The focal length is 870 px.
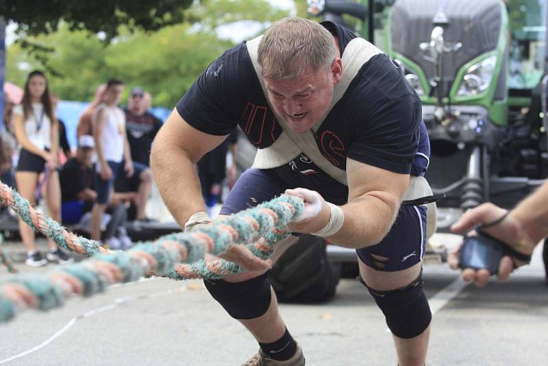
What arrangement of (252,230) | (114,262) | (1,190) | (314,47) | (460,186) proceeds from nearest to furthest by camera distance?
(114,262), (252,230), (314,47), (1,190), (460,186)

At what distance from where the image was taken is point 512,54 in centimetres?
755

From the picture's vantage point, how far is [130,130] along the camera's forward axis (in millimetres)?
9930

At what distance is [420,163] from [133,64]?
22164 mm

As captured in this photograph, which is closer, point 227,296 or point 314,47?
point 314,47

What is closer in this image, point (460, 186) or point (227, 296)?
point (227, 296)

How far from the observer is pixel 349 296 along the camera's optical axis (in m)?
6.83

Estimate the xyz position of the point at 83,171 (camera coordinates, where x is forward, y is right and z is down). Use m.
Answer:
(9.48, -2.08, -0.12)

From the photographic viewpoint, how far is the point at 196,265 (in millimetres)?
3166

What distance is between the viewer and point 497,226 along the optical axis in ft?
8.60

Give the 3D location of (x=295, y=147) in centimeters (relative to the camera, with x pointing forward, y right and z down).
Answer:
(342, 8, -14)

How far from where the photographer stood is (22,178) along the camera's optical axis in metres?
8.00

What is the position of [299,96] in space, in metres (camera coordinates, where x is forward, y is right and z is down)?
(2.95, 0.09, -0.29)

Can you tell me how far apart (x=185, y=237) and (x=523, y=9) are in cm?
633

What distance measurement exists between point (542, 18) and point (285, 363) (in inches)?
199

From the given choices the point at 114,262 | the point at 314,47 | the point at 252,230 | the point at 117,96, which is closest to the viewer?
the point at 114,262

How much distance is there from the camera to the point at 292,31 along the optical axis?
116 inches

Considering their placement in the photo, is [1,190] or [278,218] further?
[1,190]

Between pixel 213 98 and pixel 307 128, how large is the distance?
0.39 metres

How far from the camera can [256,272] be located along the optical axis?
348 centimetres

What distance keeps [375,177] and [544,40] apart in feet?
16.9

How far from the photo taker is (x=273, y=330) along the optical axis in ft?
12.0

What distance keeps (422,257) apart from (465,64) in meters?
3.33
